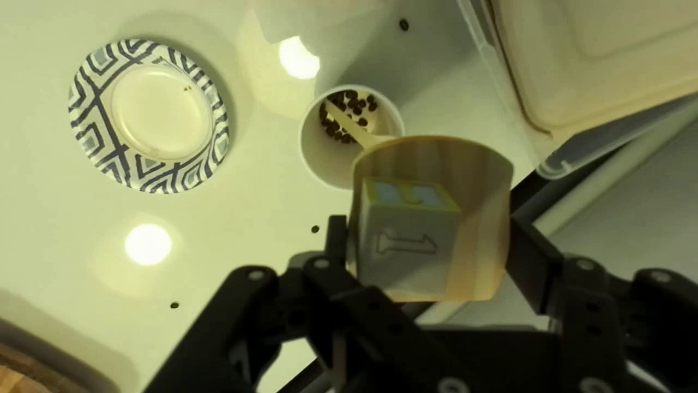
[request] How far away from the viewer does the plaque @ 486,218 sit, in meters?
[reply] 0.159
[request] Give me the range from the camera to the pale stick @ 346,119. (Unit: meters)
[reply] 0.398
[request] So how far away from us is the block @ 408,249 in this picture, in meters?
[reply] 0.139
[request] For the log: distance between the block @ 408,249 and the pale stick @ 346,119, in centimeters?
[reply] 27.8
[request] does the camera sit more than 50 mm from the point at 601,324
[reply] yes
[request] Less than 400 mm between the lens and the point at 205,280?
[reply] no
